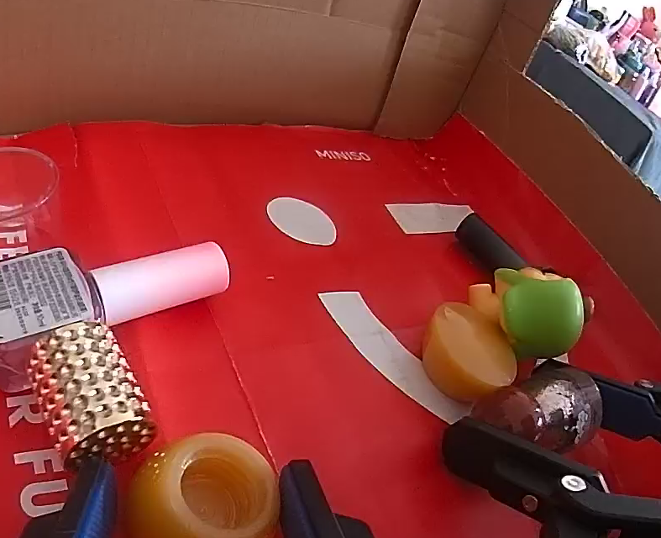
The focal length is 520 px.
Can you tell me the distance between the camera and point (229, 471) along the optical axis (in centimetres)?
10.9

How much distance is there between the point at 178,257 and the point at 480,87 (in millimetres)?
249

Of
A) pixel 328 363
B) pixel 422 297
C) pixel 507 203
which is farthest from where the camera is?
pixel 507 203

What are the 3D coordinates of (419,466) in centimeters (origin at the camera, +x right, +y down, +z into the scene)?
(3.0, 5.9, 15.2)

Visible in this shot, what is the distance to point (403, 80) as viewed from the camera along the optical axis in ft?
0.96

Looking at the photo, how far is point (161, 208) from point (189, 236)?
1.8 centimetres

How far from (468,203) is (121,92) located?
19.8 cm

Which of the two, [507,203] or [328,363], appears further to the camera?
[507,203]

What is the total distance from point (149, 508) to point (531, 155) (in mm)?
280

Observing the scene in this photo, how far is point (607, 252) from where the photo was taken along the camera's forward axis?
0.835ft

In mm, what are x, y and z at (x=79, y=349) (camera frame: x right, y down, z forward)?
(-60, 19, 113)

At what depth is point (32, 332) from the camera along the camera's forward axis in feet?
0.36

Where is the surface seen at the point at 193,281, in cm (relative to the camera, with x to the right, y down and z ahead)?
(-4.1, 0.3, 15.3)

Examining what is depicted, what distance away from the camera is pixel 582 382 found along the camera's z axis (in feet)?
0.55

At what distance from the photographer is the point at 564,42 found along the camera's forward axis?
116.5cm

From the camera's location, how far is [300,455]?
0.14m

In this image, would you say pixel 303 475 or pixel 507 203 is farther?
pixel 507 203

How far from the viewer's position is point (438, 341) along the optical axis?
174 millimetres

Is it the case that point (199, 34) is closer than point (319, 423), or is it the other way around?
point (319, 423)

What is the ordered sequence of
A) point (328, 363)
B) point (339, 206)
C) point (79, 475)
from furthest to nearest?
point (339, 206), point (328, 363), point (79, 475)

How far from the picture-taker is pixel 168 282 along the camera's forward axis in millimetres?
147

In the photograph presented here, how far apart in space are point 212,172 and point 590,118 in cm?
109.2
